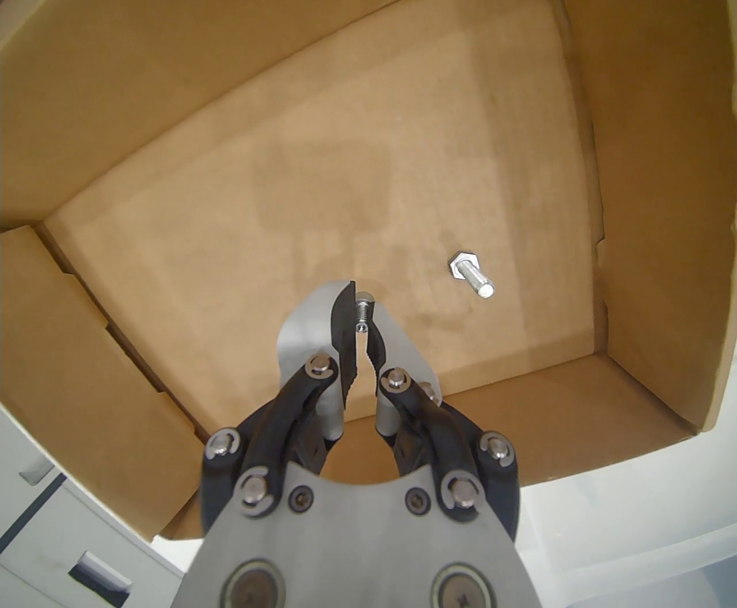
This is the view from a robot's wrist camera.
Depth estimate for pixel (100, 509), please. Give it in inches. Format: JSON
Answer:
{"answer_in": 18.4}
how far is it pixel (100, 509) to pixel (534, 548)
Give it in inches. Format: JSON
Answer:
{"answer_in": 28.1}
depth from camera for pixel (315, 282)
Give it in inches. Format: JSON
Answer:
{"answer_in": 6.2}
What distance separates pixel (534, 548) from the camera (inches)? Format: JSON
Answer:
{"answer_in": 5.3}
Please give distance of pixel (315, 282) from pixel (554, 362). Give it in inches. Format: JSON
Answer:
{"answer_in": 6.1}
